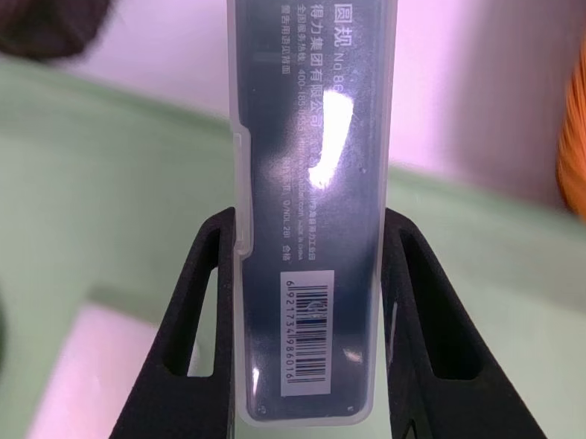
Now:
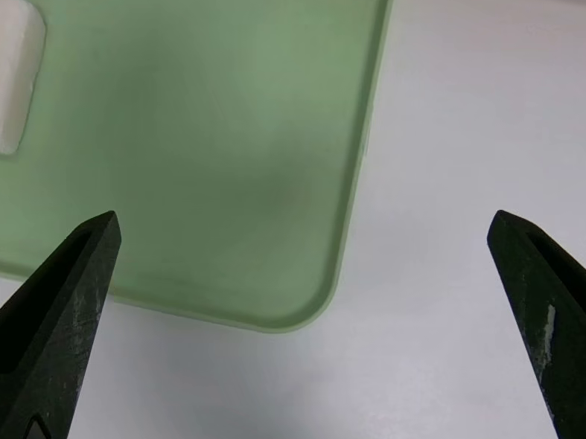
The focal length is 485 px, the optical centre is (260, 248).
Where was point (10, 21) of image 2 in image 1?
hidden
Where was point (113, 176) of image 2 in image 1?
out of view
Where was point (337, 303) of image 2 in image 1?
out of view
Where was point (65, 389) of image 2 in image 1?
on the gripper
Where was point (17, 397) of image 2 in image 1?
on the gripper
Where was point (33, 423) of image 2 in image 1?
on the gripper
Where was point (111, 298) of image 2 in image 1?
out of view
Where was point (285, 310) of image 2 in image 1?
out of view
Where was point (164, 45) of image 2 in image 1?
hidden
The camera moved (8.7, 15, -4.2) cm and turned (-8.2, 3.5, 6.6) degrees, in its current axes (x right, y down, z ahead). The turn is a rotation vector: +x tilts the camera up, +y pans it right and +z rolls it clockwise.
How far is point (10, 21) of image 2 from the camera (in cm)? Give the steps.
Match in image 1: hidden, so can't triangulate
Estimated depth ≈ 26.3 cm
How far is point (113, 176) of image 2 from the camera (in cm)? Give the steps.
Match in image 1: out of view, so can't triangulate
Estimated depth ≈ 28.5 cm
